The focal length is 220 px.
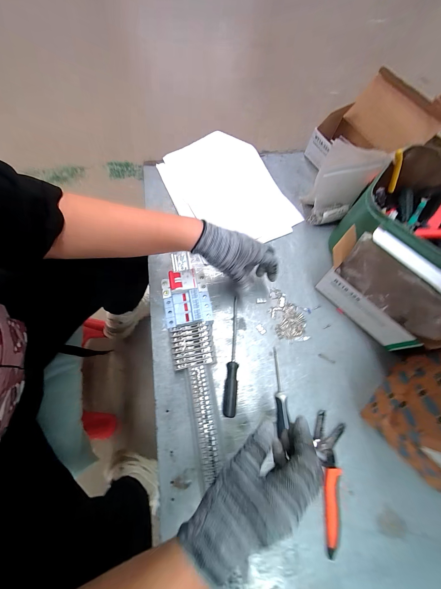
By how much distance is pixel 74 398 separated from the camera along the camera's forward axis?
0.468 m

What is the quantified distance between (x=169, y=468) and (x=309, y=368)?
273 mm

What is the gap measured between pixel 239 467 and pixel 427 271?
1.145ft

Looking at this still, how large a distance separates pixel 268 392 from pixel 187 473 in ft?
0.560

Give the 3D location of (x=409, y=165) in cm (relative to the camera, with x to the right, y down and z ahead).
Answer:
(37.0, -25.3, 42.7)

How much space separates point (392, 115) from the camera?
1.499 ft

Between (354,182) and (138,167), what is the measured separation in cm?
101.6

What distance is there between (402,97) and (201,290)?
0.558m

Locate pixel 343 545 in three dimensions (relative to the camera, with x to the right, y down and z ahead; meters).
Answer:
(0.171, 0.348, 0.302)

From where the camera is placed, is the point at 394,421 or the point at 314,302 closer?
the point at 394,421

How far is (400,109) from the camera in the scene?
446 millimetres

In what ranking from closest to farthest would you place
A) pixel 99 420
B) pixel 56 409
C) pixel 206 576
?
pixel 206 576 < pixel 56 409 < pixel 99 420

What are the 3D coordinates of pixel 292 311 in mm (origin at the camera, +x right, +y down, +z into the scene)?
(139, 33, 417)

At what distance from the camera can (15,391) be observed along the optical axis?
0.263 meters

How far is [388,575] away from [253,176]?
2.374 ft

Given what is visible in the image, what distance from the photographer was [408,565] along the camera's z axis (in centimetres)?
30.1

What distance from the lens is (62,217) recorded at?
277 millimetres

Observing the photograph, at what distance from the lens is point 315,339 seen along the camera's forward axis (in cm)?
40.1

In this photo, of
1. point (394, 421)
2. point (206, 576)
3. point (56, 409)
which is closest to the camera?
point (206, 576)

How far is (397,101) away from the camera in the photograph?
1.452 ft

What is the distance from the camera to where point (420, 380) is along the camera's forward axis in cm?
32.2

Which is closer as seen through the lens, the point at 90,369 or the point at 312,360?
the point at 312,360

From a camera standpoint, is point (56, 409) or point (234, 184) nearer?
point (56, 409)
